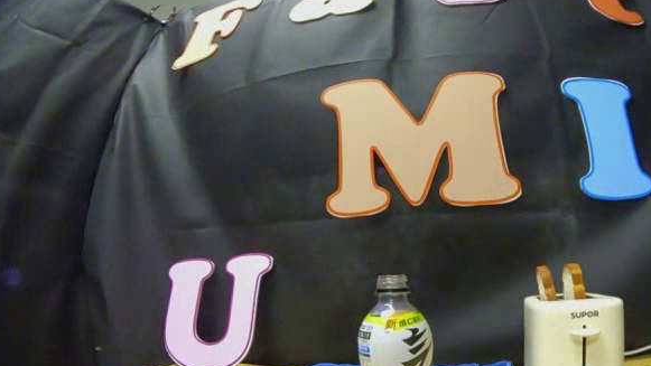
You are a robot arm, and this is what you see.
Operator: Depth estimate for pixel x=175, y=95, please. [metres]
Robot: 0.934 m, roughly.
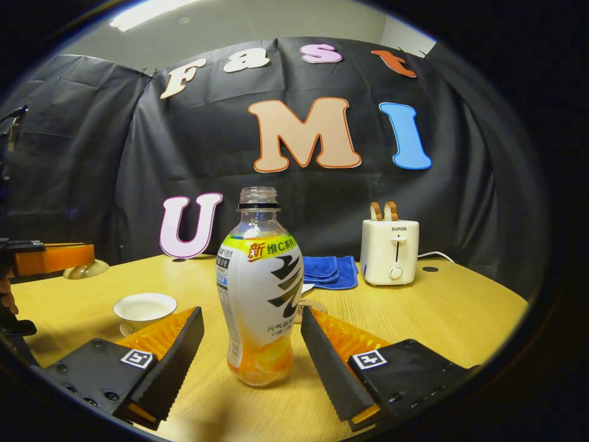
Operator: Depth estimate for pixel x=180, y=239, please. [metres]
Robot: 0.688 m, roughly.
